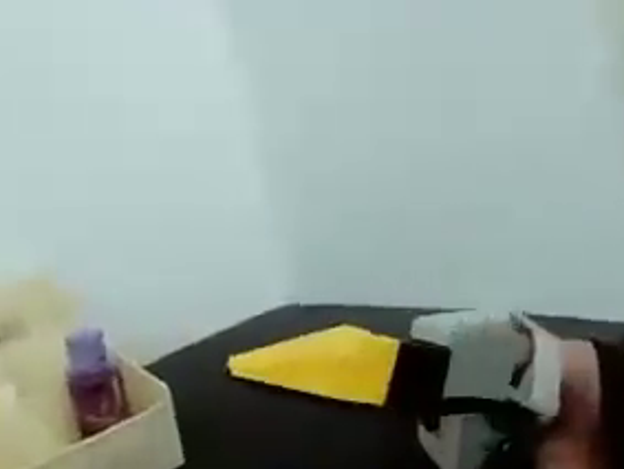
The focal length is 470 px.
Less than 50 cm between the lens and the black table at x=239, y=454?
Yep.
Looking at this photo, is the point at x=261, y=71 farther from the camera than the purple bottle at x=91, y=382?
Yep.
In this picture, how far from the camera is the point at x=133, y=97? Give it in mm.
That's 535 mm.
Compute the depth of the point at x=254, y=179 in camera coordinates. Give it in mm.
That's 702 mm.
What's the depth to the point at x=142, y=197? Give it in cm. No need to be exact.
I'd estimate 54 cm.
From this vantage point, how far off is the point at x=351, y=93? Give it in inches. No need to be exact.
The camera is 24 in from the point at x=351, y=93.
